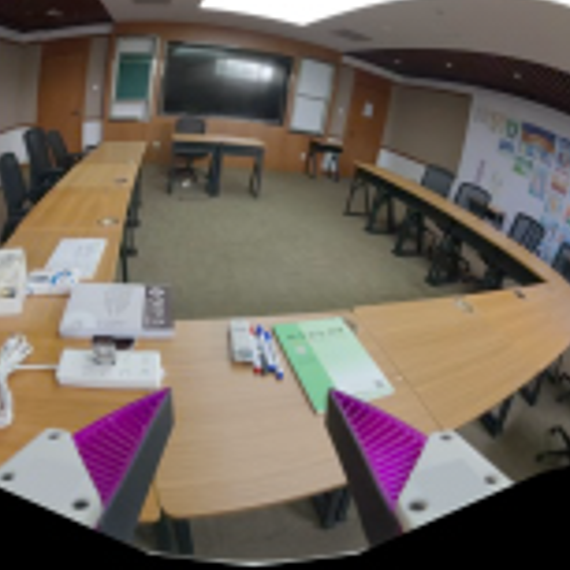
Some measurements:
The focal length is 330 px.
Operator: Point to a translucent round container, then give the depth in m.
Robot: Not found.
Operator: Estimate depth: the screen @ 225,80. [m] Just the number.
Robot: 4.746
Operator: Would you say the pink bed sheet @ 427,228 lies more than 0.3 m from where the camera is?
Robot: Pink bed sheet not visible.
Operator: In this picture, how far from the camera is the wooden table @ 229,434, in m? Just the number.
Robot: 0.550
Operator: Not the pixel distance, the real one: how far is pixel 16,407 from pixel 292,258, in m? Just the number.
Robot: 2.609
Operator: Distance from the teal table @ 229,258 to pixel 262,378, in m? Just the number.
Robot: Not found.
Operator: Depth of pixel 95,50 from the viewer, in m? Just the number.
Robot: 3.677
